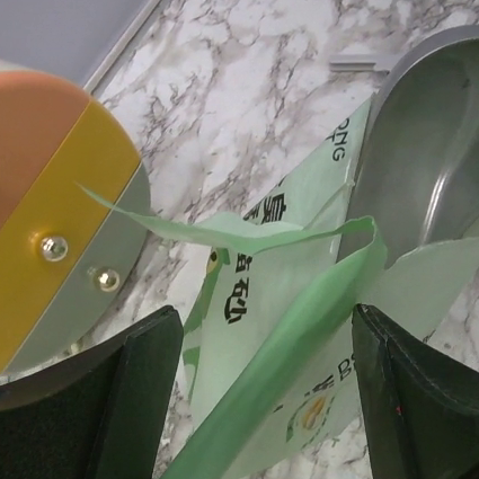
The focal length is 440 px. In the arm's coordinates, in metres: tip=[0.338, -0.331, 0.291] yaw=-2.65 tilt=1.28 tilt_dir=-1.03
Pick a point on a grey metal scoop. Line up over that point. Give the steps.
Grey metal scoop: pixel (461, 111)
Going straight down, the gripper lands at: (331, 396)
Gap right in the image ≈ 0.084 m
Gap up in the image ≈ 0.099 m
Image right, in the arm's axes = (cos(yaw), sin(yaw)) = (cos(-2.65), sin(-2.65)) = (-0.882, -0.472)
Image up, in the arm's axes = (-sin(yaw), cos(yaw)) = (0.472, -0.882)
Move = gap right × image right + gap up × image up = 0.084 × (-0.882, -0.472) + 0.099 × (0.472, -0.882) = (-0.027, -0.127) m
Target = tip + move = (0.338, -0.331) + (-0.027, -0.127) = (0.311, -0.458) m
Distance to move = √((-0.027)² + (-0.127)²) = 0.130 m
Lined up already (within 0.02 m)? 0.130 ≥ 0.02, so no
